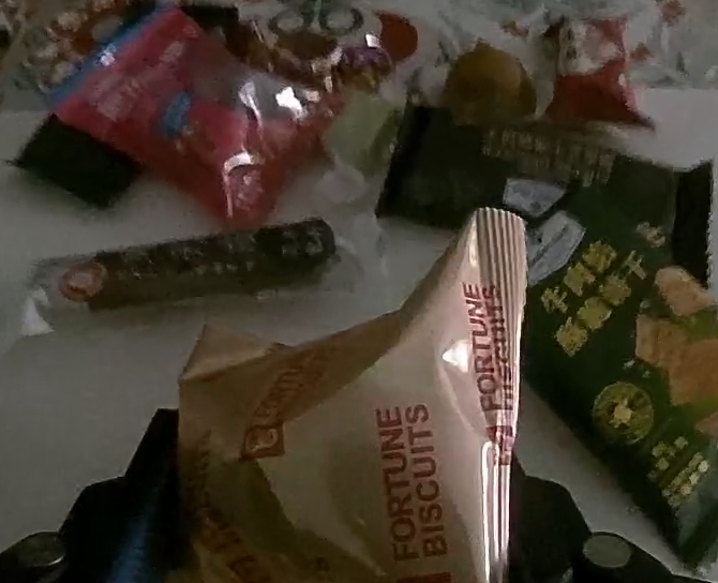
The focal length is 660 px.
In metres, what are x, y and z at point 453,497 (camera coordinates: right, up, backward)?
(0.012, -0.027, -0.082)

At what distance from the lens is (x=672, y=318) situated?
5.48 inches

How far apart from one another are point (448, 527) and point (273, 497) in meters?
0.02

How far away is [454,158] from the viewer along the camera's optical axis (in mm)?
177

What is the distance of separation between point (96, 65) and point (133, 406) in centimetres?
10.8

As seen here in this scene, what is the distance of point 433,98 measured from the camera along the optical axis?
0.652 ft

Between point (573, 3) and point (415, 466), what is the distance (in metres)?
0.21

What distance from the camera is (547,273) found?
14.6 cm

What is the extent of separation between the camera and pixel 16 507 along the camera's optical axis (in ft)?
0.48

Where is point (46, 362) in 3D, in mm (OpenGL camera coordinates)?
(-85, -21, -167)

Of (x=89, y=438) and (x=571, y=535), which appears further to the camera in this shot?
(x=89, y=438)

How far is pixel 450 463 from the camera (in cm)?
8.4

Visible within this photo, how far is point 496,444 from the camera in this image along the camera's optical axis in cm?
8.7

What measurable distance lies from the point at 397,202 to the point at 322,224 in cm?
2.3

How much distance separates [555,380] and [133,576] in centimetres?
9.8

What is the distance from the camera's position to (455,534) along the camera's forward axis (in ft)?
0.26

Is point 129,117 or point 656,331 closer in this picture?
point 656,331

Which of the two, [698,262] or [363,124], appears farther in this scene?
[363,124]

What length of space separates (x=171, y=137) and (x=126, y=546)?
0.13m

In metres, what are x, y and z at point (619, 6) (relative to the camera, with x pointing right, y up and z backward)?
(0.104, 0.109, -0.227)

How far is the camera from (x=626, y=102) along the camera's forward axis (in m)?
0.18

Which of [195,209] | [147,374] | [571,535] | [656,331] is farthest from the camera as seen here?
[195,209]

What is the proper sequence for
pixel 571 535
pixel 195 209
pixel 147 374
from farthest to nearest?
pixel 195 209, pixel 147 374, pixel 571 535
